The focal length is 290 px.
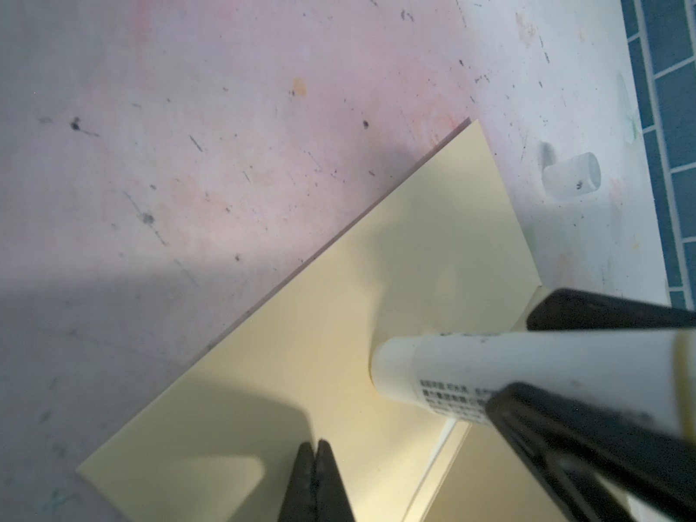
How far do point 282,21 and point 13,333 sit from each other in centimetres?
12.5

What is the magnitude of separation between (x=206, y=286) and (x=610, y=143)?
0.42m

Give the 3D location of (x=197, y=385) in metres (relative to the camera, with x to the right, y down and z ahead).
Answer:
(-0.043, 0.033, 0.076)

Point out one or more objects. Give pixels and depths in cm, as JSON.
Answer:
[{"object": "envelope", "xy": [302, 344], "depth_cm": 9.8}, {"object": "white glue stick", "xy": [470, 366], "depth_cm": 8.4}, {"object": "cap", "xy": [570, 179], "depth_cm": 22.8}]

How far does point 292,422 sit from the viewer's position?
0.302ft

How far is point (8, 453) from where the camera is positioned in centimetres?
5.2

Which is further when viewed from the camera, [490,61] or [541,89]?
[541,89]

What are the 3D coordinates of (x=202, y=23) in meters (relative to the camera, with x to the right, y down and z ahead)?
(-0.048, -0.072, 0.096)

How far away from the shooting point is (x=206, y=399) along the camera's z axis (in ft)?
0.25

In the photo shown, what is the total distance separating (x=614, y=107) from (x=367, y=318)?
0.41 meters

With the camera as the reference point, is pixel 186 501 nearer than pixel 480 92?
Yes

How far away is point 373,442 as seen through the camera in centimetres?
11.0

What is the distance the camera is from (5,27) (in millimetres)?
65

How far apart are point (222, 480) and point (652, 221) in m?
0.54

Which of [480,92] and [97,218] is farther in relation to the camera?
[480,92]

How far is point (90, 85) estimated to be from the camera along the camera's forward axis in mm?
74

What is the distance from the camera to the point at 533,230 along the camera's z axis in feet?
0.72

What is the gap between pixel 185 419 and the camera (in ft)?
0.24
